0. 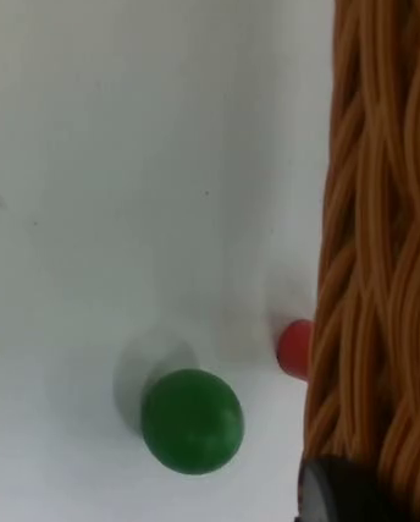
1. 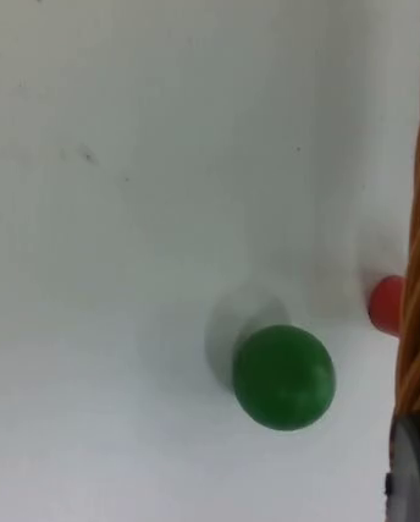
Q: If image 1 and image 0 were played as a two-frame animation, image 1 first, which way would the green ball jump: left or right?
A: Left
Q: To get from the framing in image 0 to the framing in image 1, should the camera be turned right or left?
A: Left
